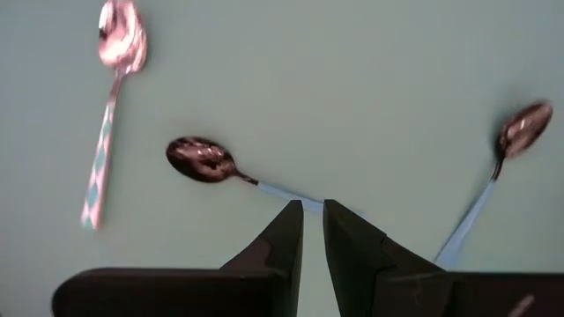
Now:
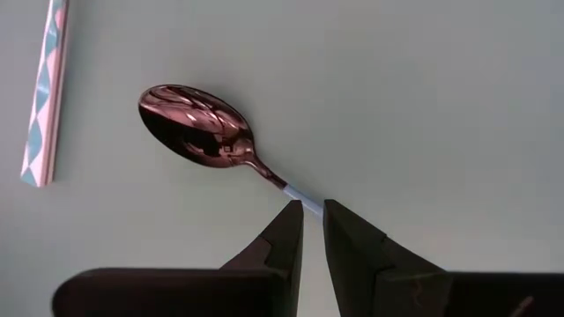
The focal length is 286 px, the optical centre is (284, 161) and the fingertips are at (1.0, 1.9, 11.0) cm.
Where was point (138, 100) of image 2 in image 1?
[165, 151]
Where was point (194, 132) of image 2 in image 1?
[200, 162]
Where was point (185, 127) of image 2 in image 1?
[192, 158]
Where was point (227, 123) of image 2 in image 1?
[216, 152]
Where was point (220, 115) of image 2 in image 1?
[213, 148]
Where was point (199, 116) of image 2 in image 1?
[200, 150]
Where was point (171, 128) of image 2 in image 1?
[184, 161]
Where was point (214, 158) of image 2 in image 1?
[213, 176]
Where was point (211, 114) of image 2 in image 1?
[208, 149]
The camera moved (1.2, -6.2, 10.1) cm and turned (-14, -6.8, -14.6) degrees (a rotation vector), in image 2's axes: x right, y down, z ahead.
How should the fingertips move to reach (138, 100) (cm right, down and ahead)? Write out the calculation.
In image 1: (165, 151)
Lens distortion: small
Corrected for the turn = (165, 151) rotated by (14, 6.8, 14.6) degrees = (213, 55)
Parallax in x = 213 - 138 = 75 px
Pixels from centre = 213 - 284 = -71 px
Depth = (focal length * move right - pixels from centre * move ahead) / parallax = (286 * 1.2 - (-71) * 10.1) / 75 = (343.2 - (-717.1)) / 75 = 1060.3 / 75 = 14.1 cm
Right of the camera = (x - centre x) * depth / focal length = (138 - 284) * 14.1 / 286 = -7.2 cm
Down from the camera = (y - centre y) * depth / focal length = (100 - 161) * 14.1 / 286 = -3.0 cm
Offset = (right, down, depth) - fingertips = (-7.2, -3.0, 14.1) - (1.0, 1.9, 11.0) = (-8.2, -4.9, 3.1) cm
Would the fingertips close on that exact spot? no
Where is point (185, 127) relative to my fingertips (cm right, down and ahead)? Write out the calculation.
In image 1: (192, 158)
Lens distortion: small
Corrected for the turn = (192, 158) rotated by (14, 6.8, 14.6) degrees = (238, 69)
Parallax in y = 69 - 127 = -58 px
Pixels from centre = 69 - 161 = -92 px
Depth = (focal length * move down - pixels from centre * move ahead) / parallax = (286 * (-6.2) - (-92) * 10.1) / (-58) = (-1773.2 - (-929.2)) / (-58) = -844 / (-58) = 14.6 cm
Right of the camera = (x - centre x) * depth / focal length = (185 - 284) * 14.6 / 286 = -5.1 cm
Down from the camera = (y - centre y) * depth / focal length = (127 - 161) * 14.6 / 286 = -1.7 cm
Offset = (right, down, depth) - fingertips = (-5.1, -1.7, 14.6) - (1.0, 1.9, 11.0) = (-6.1, -3.6, 3.6) cm
Would the fingertips close on that exact spot? no
